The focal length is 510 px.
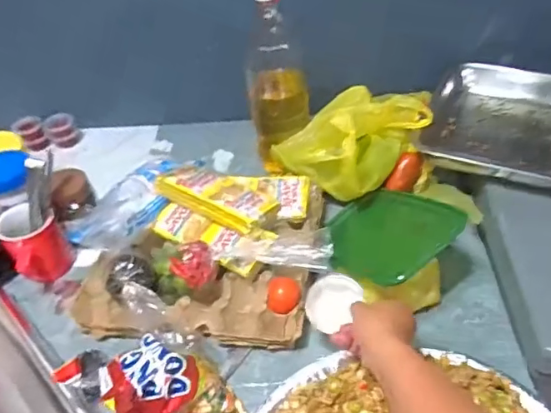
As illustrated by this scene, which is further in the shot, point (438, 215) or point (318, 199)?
point (318, 199)

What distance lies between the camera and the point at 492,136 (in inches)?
31.06

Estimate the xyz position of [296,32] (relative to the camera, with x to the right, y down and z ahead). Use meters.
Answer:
(0.043, -0.341, 1.020)

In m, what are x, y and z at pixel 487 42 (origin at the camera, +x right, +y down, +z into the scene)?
(0.377, -0.291, 0.891)

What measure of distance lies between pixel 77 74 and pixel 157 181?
30.03 inches

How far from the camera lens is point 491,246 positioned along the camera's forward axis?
701 millimetres

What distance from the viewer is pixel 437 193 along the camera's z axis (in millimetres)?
764

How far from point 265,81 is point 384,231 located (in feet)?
0.979

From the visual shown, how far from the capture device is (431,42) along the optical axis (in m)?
0.925

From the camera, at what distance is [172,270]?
2.049ft

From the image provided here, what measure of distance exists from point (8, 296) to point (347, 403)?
499 mm

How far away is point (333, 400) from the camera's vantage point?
0.511 metres

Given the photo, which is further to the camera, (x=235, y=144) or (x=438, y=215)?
(x=235, y=144)

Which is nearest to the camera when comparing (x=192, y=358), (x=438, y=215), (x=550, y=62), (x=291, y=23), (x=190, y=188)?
(x=192, y=358)

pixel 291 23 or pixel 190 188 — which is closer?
pixel 190 188

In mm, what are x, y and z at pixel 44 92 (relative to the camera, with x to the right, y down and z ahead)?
(-582, -289, 1366)

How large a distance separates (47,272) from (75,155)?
0.342 m

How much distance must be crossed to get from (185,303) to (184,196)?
154 millimetres

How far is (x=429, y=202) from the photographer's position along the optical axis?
67.8cm

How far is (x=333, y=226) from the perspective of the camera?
0.782 meters

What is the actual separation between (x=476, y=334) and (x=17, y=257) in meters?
0.607

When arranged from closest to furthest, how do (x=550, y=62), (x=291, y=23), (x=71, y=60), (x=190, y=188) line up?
(x=190, y=188) → (x=550, y=62) → (x=291, y=23) → (x=71, y=60)

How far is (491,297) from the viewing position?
2.151 ft
